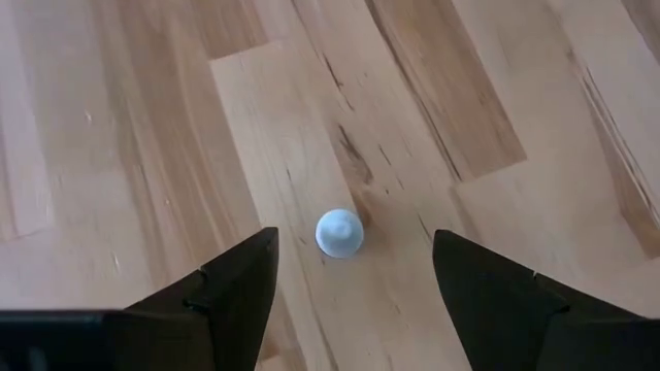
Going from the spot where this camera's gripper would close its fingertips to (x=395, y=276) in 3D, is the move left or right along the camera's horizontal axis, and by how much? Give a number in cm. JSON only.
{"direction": "right", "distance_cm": 1.8}

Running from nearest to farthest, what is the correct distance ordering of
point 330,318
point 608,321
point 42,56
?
1. point 608,321
2. point 330,318
3. point 42,56

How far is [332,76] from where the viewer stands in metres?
0.169

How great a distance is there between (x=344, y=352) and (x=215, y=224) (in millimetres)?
82

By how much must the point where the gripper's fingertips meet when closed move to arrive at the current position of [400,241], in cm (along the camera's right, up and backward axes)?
(2.1, -0.5, -4.4)

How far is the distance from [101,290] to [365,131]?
0.141 m

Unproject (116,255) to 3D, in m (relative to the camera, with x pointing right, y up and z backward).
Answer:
(-0.098, -0.030, -0.150)

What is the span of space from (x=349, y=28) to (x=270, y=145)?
0.246ft

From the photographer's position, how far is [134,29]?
17.1cm

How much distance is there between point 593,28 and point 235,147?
198 mm

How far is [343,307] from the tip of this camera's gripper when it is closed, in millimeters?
52

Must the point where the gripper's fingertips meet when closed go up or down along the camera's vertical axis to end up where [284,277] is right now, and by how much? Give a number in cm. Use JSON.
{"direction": "down", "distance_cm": 2.1}

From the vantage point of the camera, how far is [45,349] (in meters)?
0.035

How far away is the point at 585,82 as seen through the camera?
6.69 inches

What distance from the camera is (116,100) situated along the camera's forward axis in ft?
0.538

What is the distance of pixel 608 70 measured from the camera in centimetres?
17.1

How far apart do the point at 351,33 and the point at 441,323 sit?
0.148m

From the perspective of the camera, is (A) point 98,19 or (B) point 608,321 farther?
(A) point 98,19

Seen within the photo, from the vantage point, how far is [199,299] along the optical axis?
0.061m

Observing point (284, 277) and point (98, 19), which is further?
point (98, 19)

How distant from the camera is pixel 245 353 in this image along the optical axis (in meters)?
0.078

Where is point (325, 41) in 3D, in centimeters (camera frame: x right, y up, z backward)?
(-0.4, 7.6, -17.2)

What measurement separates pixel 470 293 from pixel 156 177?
14.3 cm

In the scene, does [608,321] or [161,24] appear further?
[161,24]

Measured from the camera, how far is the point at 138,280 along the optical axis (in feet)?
0.486

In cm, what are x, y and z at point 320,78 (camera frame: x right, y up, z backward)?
(-0.6, 5.5, -16.8)

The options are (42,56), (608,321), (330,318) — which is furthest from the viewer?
(42,56)
